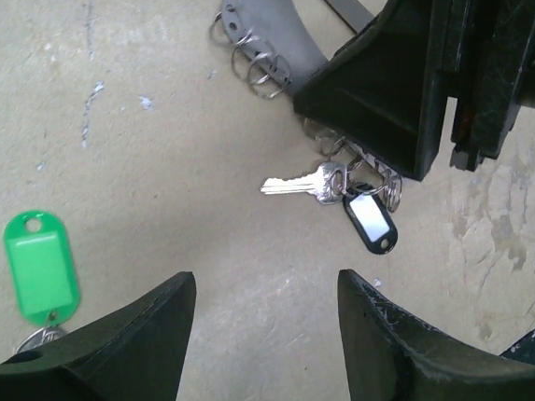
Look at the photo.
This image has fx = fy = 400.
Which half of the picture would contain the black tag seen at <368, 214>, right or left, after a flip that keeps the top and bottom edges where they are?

left

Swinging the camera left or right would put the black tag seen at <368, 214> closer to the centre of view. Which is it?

right

